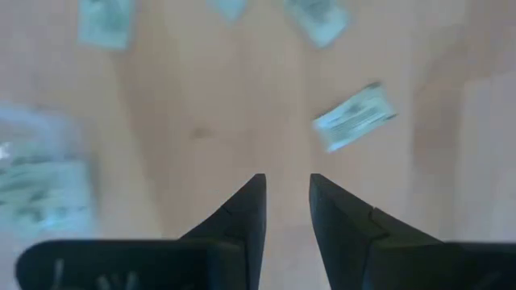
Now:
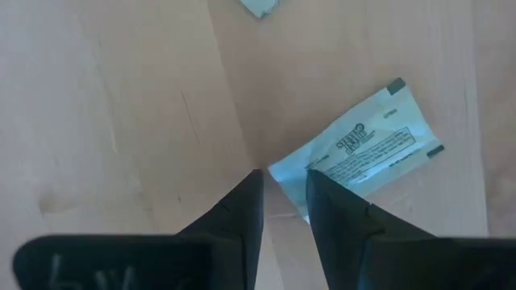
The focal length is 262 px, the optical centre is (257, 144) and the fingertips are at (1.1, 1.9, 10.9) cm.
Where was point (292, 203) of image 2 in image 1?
[320, 140]
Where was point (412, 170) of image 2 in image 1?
[378, 126]
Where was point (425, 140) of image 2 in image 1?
[385, 112]
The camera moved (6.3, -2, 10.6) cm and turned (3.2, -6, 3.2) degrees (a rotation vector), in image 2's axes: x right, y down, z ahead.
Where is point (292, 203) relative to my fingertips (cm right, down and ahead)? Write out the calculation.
Same point in image 1: (320, 140)
Lens distortion: small
Without the rotation = (320, 140) rotated by (-3.2, 6, -3.2) degrees = (350, 150)
Shift in x = 350 - 292 = 58 px
Pixels from centre = 350 - 257 = 93 px
Depth = (focal length * move right - pixels from centre * move ahead) / shift = (262 * 6.3 - 93 * 10.6) / 58 = (1650.6 - 985.8) / 58 = 664.8 / 58 = 11.5 cm
Right of the camera = (x - centre x) * depth / focal length = (292 - 257) * 11.5 / 262 = 1.5 cm
Down from the camera = (y - centre y) * depth / focal length = (203 - 144) * 11.5 / 262 = 2.6 cm
From the fingertips = (right, down, depth) - fingertips = (1.5, 2.6, 11.5) - (1.1, 1.9, 10.9) = (0.4, 0.7, 0.6) cm
Is that point where the fingertips would close? yes
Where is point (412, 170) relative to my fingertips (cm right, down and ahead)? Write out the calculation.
Same point in image 1: (378, 126)
Lens distortion: small
Without the rotation = (378, 126) rotated by (-3.2, 6, -3.2) degrees = (412, 132)
Shift in y = 132 - 170 = -38 px
Pixels from centre = 132 - 144 = -12 px
Depth = (focal length * move down - pixels from centre * move ahead) / shift = (262 * (-2) - (-12) * 10.6) / (-38) = (-524 - (-127.2)) / (-38) = -396.8 / (-38) = 10.4 cm
Right of the camera = (x - centre x) * depth / focal length = (412 - 257) * 10.4 / 262 = 6.2 cm
Down from the camera = (y - centre y) * depth / focal length = (170 - 144) * 10.4 / 262 = 1.0 cm
From the fingertips = (right, down, depth) - fingertips = (6.2, 1.0, 10.4) - (1.1, 1.9, 10.9) = (5.1, -0.9, -0.5) cm
Is that point where the fingertips would close? no
